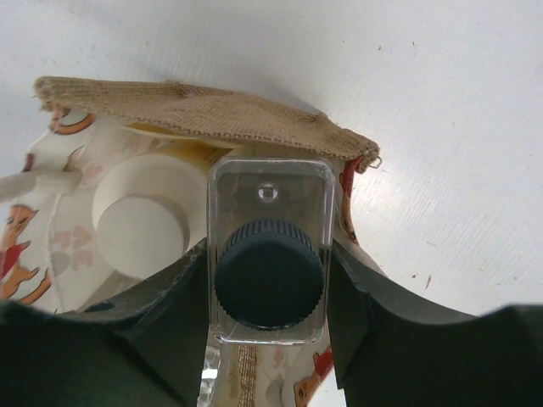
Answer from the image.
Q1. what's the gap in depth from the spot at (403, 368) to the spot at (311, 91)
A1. The gap is 0.210 m.

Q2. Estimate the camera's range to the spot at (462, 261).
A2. Maybe 0.316 m.

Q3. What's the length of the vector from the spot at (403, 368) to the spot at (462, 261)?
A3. Straight line: 0.300 m.

